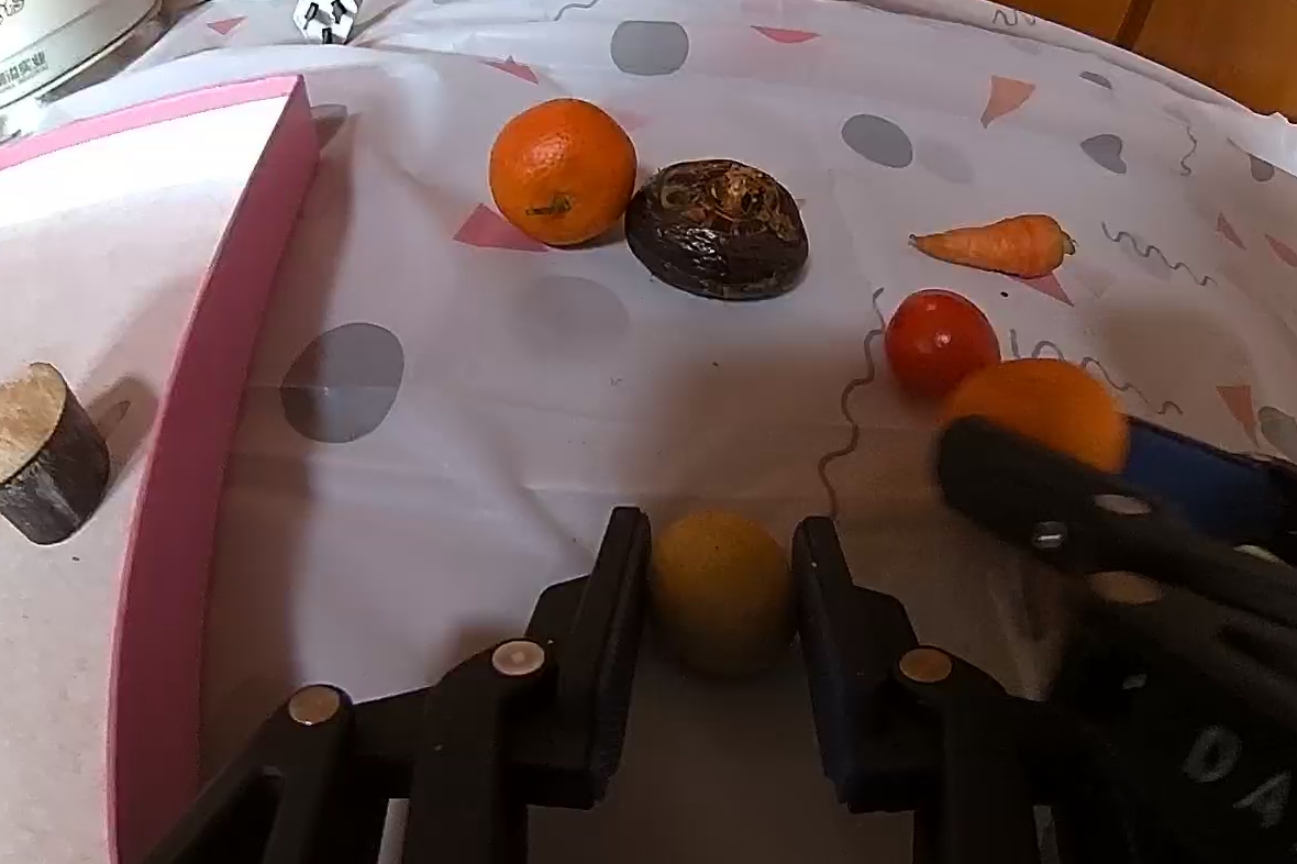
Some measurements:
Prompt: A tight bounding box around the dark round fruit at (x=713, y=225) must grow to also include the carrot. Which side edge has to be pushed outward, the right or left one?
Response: Right

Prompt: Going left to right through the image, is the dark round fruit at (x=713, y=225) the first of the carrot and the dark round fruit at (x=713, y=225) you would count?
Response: Yes

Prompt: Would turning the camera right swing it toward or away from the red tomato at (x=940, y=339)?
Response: Toward

